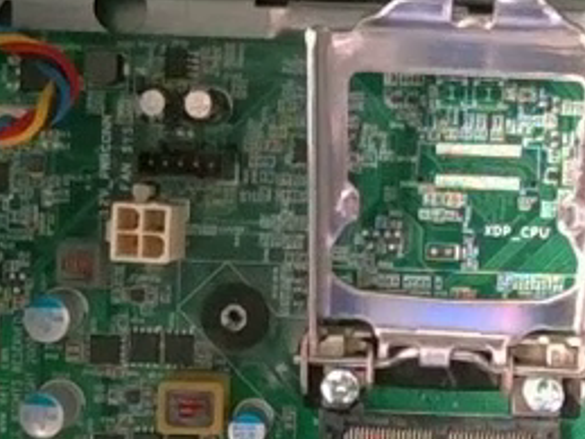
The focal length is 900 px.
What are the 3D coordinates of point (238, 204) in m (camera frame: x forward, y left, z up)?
(0.161, 0.009, 0.003)

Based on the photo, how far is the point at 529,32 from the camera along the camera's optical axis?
0.124m

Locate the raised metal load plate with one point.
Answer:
(450,182)

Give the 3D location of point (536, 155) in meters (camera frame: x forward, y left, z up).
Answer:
(0.155, -0.043, 0.011)

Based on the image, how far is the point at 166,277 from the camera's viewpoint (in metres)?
0.163

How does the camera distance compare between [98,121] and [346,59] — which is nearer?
[346,59]

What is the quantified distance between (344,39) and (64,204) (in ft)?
0.207

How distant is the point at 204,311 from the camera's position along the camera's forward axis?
16.2 cm

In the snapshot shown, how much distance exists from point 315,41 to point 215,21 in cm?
4.5

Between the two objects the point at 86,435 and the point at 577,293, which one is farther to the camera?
the point at 86,435

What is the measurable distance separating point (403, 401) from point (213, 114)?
0.197 ft

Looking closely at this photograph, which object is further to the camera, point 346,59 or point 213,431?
point 213,431

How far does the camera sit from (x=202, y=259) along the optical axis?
16.2 centimetres

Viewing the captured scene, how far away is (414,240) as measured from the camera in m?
0.158

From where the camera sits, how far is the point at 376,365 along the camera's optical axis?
15.5 centimetres

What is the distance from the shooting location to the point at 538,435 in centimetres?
15.3

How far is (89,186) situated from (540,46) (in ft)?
0.272

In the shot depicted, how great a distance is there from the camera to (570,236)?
0.150m
